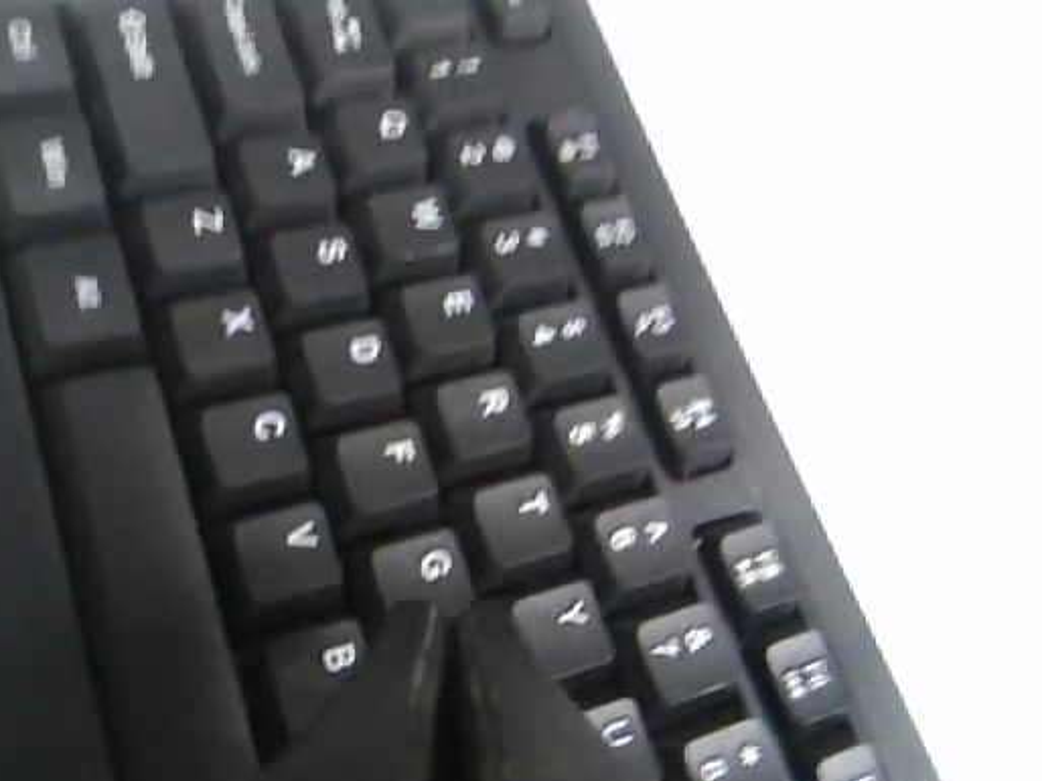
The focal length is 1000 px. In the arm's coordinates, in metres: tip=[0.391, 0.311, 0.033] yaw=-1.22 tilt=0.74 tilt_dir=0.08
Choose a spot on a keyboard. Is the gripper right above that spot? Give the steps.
Keyboard: pixel (305, 315)
Spot straight below the gripper: (393, 741)
Error right in the image: about -0.018 m
Error up in the image: about 0.068 m
Image right, in the arm's axes = (cos(yaw), sin(yaw)) = (cos(-1.22), sin(-1.22)) = (0.344, -0.939)
Image up, in the arm's axes = (-sin(yaw), cos(yaw)) = (0.939, 0.344)
Move = error right * image right + error up * image up = -0.018 * (0.344, -0.939) + 0.068 * (0.939, 0.344) = (0.058, 0.040) m
Goal = tip + move = (0.391, 0.311) + (0.058, 0.040) = (0.449, 0.351) m
Distance to move = sqrt(0.058^2 + 0.040^2) = 0.070 m
Lined up (within 0.02 m)? 0.070 >= 0.02, so no
